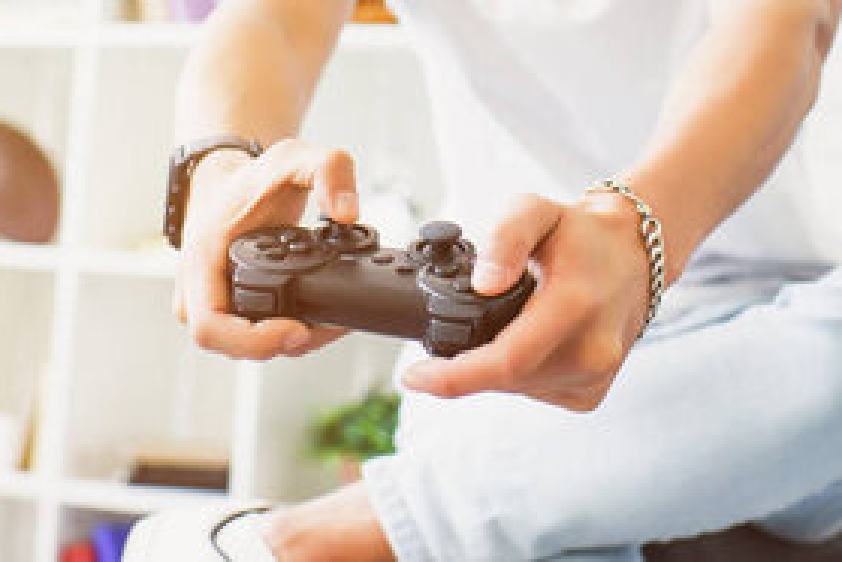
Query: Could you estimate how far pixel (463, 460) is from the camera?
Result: 99.5 centimeters
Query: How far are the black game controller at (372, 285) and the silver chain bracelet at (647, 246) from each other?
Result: 13.4 centimeters
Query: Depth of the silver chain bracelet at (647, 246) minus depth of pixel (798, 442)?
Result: -18.2 centimeters
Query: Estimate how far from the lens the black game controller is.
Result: 78.9 centimeters
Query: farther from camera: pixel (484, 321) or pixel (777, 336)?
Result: pixel (777, 336)
